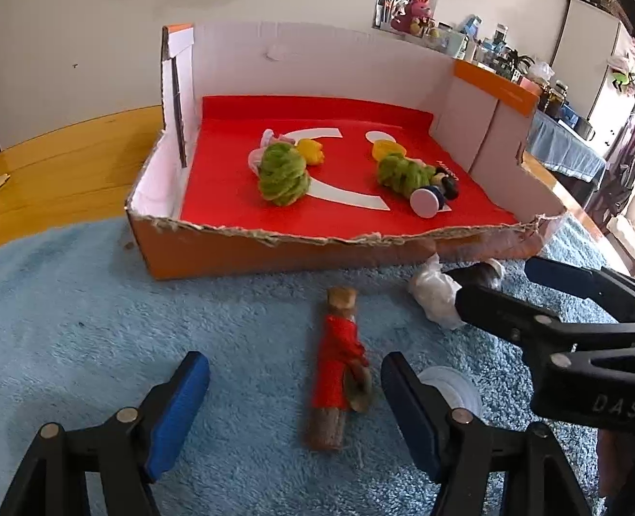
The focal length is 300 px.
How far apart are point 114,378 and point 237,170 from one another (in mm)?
163

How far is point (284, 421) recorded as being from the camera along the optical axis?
0.342 ft

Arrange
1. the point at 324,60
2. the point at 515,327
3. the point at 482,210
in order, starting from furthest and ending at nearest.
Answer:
the point at 324,60 > the point at 482,210 > the point at 515,327

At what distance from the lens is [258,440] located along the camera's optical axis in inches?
3.82

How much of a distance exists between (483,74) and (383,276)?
0.796 ft

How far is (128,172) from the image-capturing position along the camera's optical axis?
207 mm

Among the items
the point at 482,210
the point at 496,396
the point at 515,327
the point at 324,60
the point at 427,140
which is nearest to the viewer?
the point at 515,327

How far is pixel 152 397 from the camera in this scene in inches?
2.94

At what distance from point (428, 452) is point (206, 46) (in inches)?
12.39

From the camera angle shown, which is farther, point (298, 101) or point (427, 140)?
point (427, 140)

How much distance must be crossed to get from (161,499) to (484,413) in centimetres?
14.9

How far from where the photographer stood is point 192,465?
8.5 cm

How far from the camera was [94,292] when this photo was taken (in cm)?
12.4

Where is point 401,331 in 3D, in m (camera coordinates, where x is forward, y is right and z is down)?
(0.140, 0.042, 0.036)

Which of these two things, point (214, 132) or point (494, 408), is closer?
point (494, 408)

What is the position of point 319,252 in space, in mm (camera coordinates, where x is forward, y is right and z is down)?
(137, 1, -3)

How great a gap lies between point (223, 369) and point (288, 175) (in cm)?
11.0

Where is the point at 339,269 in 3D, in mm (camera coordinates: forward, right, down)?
(160, 12, 6)

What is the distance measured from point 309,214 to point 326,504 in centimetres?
15.4

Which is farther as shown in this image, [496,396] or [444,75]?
[444,75]

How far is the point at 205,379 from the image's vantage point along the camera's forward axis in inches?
4.02

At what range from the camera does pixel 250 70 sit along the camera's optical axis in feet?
0.784

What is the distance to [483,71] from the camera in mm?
219
